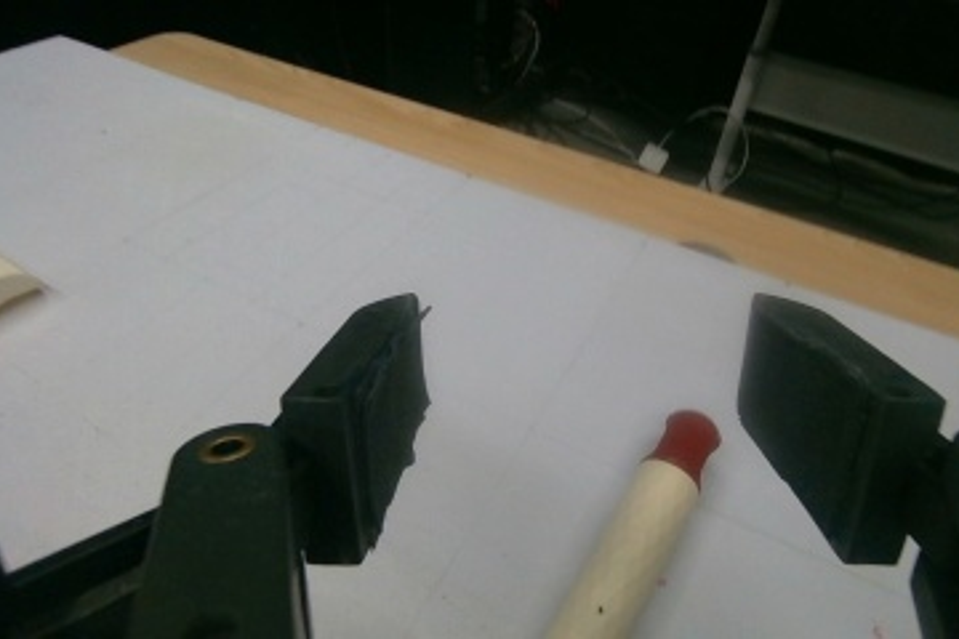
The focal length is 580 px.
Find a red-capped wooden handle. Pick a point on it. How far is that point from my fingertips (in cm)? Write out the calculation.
Where the fingertips would meet: pixel (582, 352), depth ≈ 11.2 cm
Red-capped wooden handle: pixel (640, 520), depth ≈ 18.9 cm
Forward = object depth - fingertip depth = 18.9 - 11.2 = 7.7 cm
Right of the fingertips ≈ 2.5 cm
Down from the fingertips ≈ 5.9 cm
Distance = sqrt(forward^2 + right^2 + down^2) = sqrt(7.7^2 + 2.5^2 + 5.9^2) = 10.0 cm
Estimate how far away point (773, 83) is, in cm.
140.8
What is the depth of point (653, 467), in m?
0.20
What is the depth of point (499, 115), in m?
1.72
